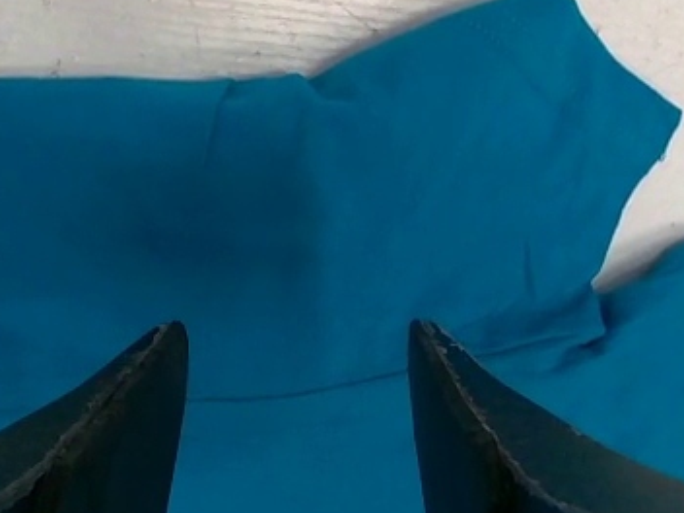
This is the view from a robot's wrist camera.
* **the surface at x=508, y=243 distance to camera (centimeters):** 22.1
* **range to the sleeve near x=290, y=203 (centimeters):** 19.8
* **nearer to lens (the surface at x=67, y=442 / the surface at x=274, y=210):** surface at x=67, y=442
* **more distant: the surface at x=517, y=424 or the surface at x=405, y=103:** surface at x=405, y=103
* **further back: the surface at x=539, y=463 or the surface at x=160, y=41:** surface at x=160, y=41
* **3D distance between the sleeve near x=290, y=203 and the surface at x=517, y=424 (centimeters):** 11.4
